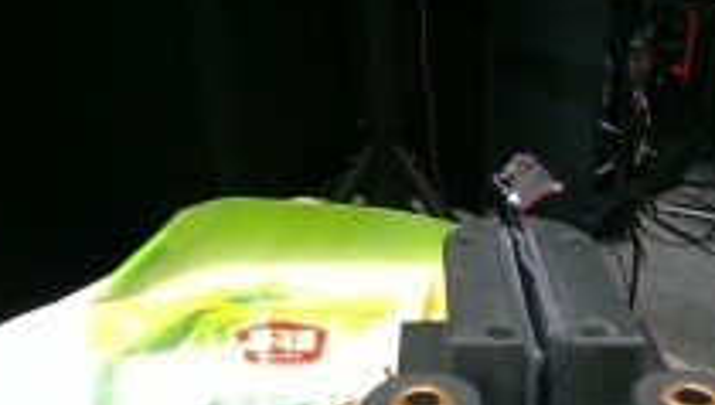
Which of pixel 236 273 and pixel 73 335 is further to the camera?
pixel 73 335

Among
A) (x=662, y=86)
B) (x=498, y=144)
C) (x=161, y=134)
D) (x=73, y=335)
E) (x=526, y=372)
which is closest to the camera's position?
(x=526, y=372)

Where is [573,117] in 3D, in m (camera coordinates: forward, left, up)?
(1.599, -0.479, 0.189)

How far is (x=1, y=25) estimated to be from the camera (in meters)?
1.206

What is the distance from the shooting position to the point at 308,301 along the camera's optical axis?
32.4 centimetres

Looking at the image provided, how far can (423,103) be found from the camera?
1.617m

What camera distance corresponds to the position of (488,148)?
1760 mm

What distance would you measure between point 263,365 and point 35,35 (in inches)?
42.68

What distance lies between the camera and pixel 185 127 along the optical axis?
4.815 ft

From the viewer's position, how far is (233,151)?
5.094 feet

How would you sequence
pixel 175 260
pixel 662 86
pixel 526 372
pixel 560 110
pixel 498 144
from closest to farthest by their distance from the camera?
pixel 526 372
pixel 175 260
pixel 560 110
pixel 498 144
pixel 662 86

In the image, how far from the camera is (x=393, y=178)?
163.9cm

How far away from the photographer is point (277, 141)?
5.303ft

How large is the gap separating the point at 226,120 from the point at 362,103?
0.923 ft

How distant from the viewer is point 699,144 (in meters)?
2.026

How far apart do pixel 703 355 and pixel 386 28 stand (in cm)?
91.3

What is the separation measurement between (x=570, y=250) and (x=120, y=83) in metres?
1.347

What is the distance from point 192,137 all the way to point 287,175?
25.4 cm

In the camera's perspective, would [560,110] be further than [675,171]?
No

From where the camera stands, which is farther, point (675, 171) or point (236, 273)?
point (675, 171)

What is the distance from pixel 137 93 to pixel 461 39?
26.04 inches

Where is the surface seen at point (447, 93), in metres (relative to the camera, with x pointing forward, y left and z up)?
(1.623, -0.202, 0.239)

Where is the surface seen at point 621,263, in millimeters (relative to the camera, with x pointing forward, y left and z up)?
(1700, -630, -146)
